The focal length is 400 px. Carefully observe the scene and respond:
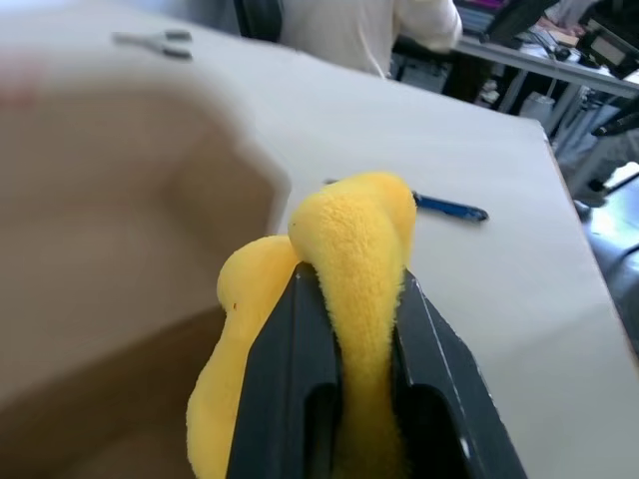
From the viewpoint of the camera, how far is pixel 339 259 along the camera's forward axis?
70 mm

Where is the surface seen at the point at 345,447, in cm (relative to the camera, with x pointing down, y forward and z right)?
(3.3, 6.3, 0.4)

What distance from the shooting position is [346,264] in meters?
0.070

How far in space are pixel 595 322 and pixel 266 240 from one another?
27.2 centimetres

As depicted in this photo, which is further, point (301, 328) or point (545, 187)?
point (545, 187)

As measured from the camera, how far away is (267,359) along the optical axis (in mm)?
61

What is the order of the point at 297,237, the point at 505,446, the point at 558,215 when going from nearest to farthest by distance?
the point at 505,446, the point at 297,237, the point at 558,215

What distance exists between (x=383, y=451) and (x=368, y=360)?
0.59 inches

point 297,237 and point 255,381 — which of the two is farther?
point 297,237

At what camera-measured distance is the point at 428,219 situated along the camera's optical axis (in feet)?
1.102

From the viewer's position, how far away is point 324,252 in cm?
7.3

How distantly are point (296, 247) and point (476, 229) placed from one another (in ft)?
0.930

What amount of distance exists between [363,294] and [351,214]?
0.059 ft

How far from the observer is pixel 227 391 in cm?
8.7

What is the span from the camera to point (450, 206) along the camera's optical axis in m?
0.351

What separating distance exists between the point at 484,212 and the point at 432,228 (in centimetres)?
6.4

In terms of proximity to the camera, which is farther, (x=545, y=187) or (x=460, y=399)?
(x=545, y=187)

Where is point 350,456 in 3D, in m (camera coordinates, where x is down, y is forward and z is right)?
(0.035, 0.063, 0.005)

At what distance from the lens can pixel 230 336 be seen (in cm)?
9.7

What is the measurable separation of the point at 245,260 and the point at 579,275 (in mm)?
311

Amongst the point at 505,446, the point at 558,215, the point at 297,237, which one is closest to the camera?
the point at 505,446

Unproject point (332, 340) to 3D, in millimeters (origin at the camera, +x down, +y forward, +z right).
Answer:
(16, 62, 2)

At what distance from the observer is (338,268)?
0.070 m
